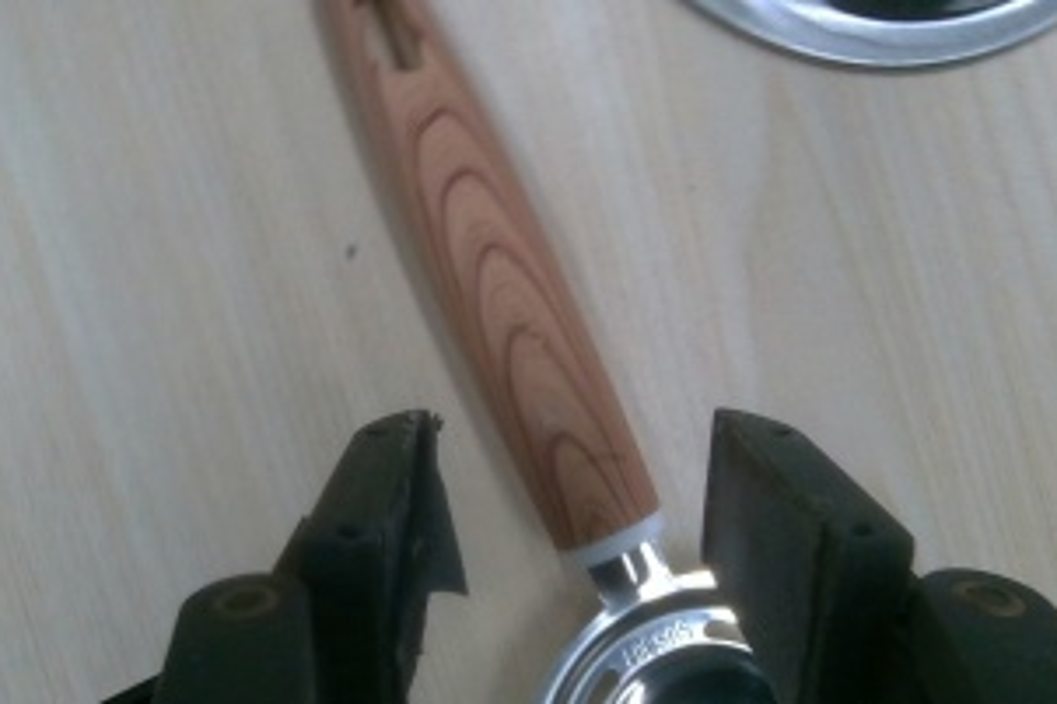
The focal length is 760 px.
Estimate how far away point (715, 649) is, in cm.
15.1
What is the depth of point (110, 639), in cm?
15.1
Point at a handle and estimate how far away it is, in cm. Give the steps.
Pixel: (512, 309)
Endpoints: (440, 292), (548, 243)
Span in pixels = √((548 − 440)² + (292 − 243)²) = 119 px
Actual span ≈ 2.3 cm
Distance from the camera = focal length × actual span ÷ span in pixels = 760 × 2.3 ÷ 119 = 14.7 cm
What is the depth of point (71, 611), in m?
0.150
